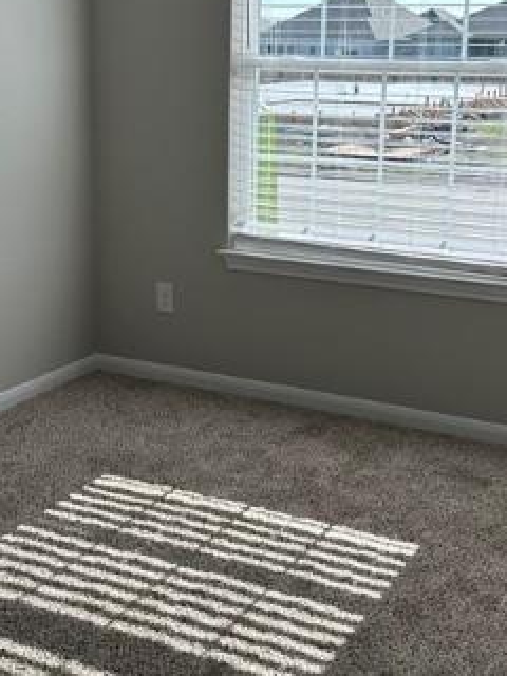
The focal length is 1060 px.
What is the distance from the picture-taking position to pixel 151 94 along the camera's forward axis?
3953 mm

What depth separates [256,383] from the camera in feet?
13.1

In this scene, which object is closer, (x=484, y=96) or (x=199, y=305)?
(x=484, y=96)

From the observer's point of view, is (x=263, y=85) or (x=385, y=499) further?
(x=263, y=85)

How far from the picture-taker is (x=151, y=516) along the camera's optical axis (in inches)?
119

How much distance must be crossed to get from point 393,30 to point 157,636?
2095mm

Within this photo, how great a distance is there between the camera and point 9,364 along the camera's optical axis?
388 cm

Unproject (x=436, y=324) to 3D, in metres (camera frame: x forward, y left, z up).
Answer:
(3.64, -0.63, 0.05)

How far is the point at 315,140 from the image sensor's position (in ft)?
12.2

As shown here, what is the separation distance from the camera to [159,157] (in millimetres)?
3999

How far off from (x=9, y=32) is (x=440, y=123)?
4.98 ft

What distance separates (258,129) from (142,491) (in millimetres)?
1415

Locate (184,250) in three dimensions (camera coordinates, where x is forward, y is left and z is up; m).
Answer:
(4.04, 0.26, 0.34)

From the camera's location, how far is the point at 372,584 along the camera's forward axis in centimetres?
269

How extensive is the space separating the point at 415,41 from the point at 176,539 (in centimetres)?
178

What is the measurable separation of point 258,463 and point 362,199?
3.27 feet

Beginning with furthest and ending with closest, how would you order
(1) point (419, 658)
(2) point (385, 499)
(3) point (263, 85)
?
1. (3) point (263, 85)
2. (2) point (385, 499)
3. (1) point (419, 658)

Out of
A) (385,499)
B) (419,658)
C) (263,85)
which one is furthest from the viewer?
(263,85)

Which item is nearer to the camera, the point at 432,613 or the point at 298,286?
the point at 432,613

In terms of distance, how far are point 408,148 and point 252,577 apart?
5.22 feet

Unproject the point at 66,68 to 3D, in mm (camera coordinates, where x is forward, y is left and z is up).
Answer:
(3927, 705, 1017)

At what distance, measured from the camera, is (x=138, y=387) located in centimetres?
410

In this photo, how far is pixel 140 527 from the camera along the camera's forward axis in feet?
9.68
